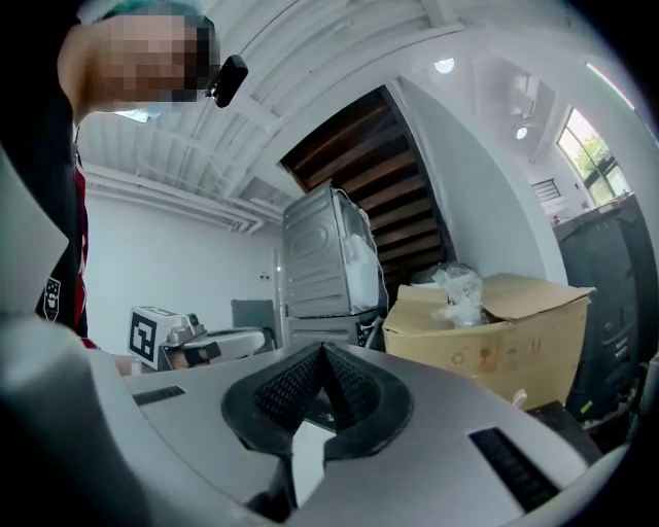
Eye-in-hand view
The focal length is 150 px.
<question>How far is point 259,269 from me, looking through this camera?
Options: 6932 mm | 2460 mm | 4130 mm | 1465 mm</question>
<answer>2460 mm</answer>
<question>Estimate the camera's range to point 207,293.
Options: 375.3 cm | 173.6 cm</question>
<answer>173.6 cm</answer>
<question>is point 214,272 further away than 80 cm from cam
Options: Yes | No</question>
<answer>Yes</answer>
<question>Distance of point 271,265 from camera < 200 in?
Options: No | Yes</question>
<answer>Yes</answer>
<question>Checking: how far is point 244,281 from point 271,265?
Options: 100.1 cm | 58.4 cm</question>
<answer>58.4 cm</answer>
